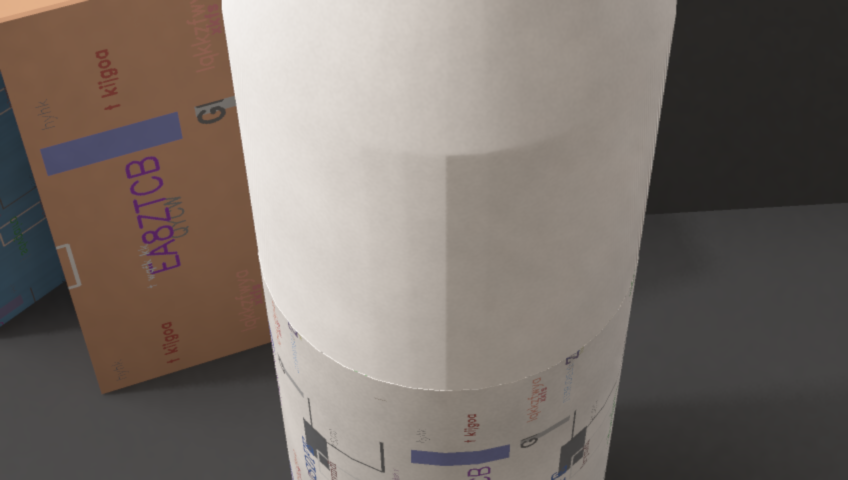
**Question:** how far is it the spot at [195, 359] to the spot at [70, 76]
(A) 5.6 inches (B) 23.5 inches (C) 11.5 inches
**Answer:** (A) 5.6 inches

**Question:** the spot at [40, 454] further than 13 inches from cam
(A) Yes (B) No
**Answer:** (A) Yes

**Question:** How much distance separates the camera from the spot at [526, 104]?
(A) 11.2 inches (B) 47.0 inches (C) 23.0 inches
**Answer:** (A) 11.2 inches

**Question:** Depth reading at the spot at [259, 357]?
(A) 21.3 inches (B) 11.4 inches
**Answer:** (A) 21.3 inches

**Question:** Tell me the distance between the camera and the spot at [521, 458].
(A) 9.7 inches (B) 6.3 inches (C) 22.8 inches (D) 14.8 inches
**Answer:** (D) 14.8 inches

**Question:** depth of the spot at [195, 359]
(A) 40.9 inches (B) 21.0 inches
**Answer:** (B) 21.0 inches

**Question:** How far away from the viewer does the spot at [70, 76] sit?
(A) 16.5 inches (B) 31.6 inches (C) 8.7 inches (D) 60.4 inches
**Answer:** (A) 16.5 inches

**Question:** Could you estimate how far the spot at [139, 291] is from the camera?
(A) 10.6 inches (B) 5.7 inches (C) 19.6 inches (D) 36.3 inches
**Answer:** (C) 19.6 inches

